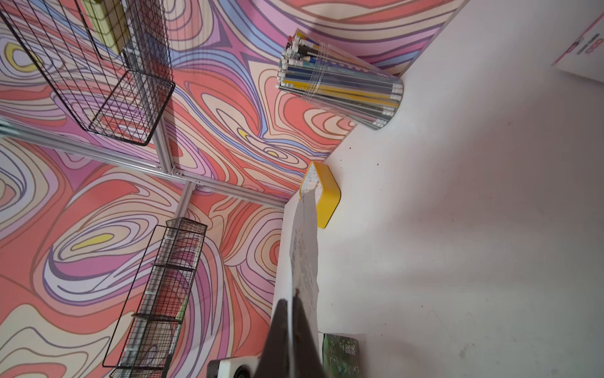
I'd like the distance from the camera to the point at [377, 196].
33.7 cm
What's the depth to the point at [77, 25]?
39.7 cm
Tell me whether the point at [129, 308] is closer to the camera than the point at [428, 346]. Write 1 for yes and 0 for no.
0
So how far away from us is the point at [477, 303] in this picture?
18.1 cm
depth of the point at [183, 87]
49.8 cm
Is it more than 70 cm from the camera to the point at [307, 65]? Write 1 for yes and 0 for no.
0
how far away is the point at [428, 346] from the point at [477, 303]
6.6 cm
